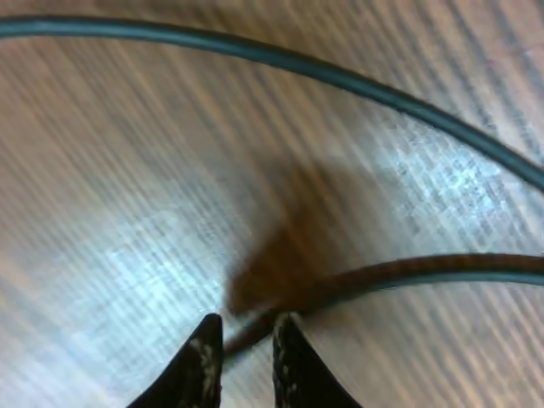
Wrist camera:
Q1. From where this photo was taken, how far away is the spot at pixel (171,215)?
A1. It's about 4 inches away.

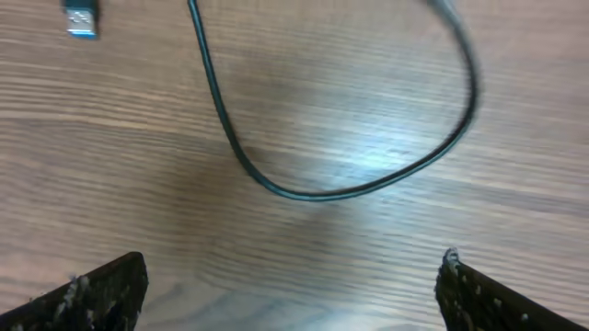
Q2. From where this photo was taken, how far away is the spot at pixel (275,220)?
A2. It's about 7 inches away.

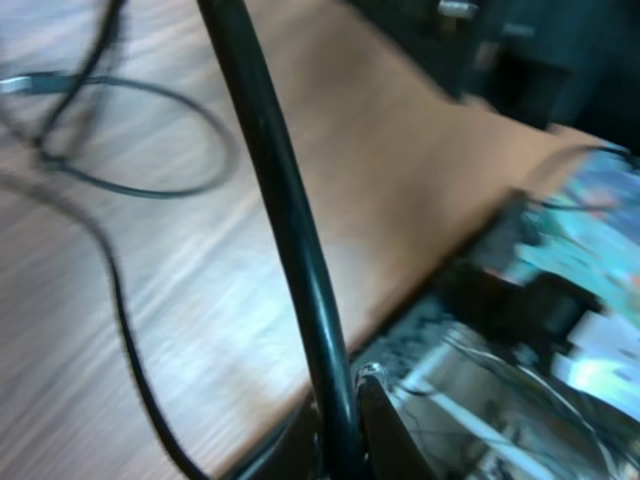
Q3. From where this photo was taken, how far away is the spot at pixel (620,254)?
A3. It's about 38 inches away.

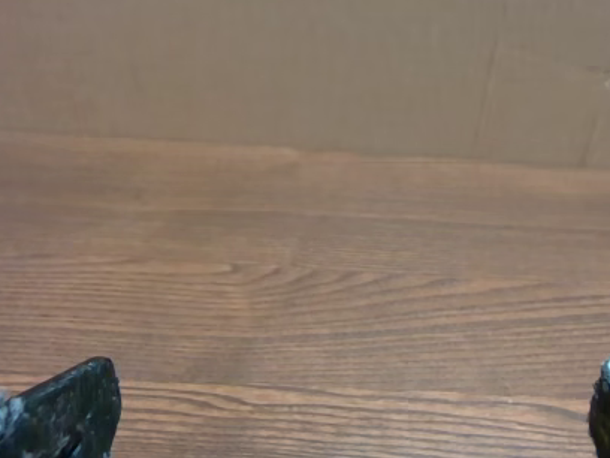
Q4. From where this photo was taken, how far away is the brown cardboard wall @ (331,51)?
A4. It's about 22 inches away.

